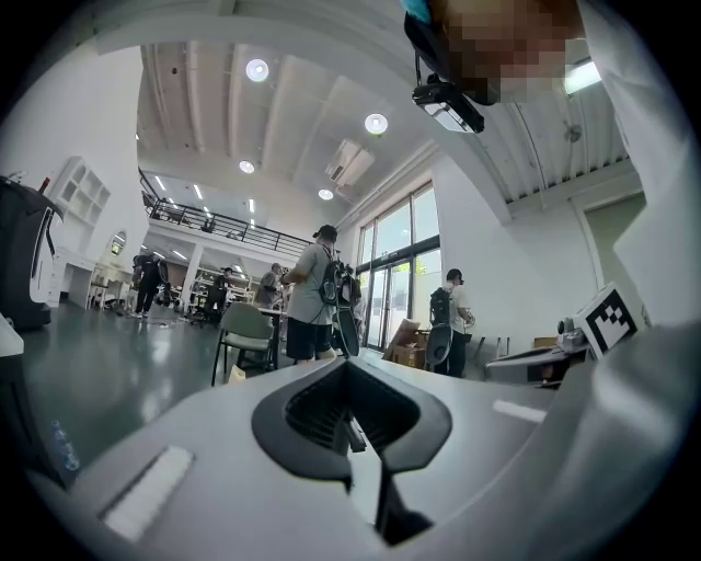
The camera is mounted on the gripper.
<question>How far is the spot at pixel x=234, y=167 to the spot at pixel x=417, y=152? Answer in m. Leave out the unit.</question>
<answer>6.91</answer>
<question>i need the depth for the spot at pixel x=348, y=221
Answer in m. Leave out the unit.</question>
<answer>7.02</answer>
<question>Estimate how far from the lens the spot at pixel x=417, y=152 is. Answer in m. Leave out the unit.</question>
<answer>3.68</answer>
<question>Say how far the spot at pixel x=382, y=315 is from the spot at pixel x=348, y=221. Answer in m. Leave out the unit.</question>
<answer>4.41</answer>
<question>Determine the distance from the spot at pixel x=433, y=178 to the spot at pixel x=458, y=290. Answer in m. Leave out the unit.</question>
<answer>3.27</answer>
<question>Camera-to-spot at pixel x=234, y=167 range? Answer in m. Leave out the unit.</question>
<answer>5.32</answer>
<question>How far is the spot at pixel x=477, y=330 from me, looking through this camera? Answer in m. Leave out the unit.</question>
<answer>2.05</answer>
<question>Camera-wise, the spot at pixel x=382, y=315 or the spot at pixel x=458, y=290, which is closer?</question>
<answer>spot at pixel x=458, y=290</answer>
